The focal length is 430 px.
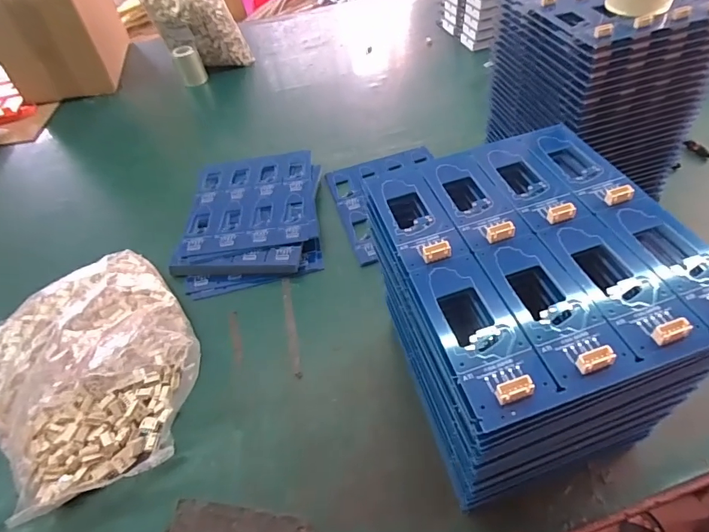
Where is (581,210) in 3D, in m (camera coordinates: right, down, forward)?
(0.143, -0.035, 0.259)

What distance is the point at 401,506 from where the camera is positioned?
1.264 ft

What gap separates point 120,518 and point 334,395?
0.202 m

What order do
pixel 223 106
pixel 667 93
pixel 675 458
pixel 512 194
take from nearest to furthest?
pixel 512 194, pixel 675 458, pixel 667 93, pixel 223 106

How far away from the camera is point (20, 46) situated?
2.637ft

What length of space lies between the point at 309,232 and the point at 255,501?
0.957 feet

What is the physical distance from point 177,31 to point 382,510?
85.4 cm

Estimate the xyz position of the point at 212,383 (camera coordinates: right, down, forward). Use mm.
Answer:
(-142, 119, 462)

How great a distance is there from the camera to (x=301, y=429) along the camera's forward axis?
416 millimetres

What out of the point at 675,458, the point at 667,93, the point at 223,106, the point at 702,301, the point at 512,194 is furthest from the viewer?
the point at 223,106

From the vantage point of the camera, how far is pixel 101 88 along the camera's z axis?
2.888 ft

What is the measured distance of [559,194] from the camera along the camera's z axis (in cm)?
27.2

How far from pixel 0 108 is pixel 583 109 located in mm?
1002

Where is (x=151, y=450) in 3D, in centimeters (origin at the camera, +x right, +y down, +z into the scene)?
(-18.2, 16.6, 42.0)

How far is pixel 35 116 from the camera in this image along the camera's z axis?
0.847m

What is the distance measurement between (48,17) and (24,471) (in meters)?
0.775

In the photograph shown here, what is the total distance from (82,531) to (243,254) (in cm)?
29.1

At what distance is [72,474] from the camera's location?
408 mm

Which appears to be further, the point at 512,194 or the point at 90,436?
the point at 90,436

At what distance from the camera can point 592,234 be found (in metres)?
0.246

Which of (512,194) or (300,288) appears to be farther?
(300,288)

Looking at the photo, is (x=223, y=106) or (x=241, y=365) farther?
(x=223, y=106)

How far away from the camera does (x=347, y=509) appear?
0.376 m
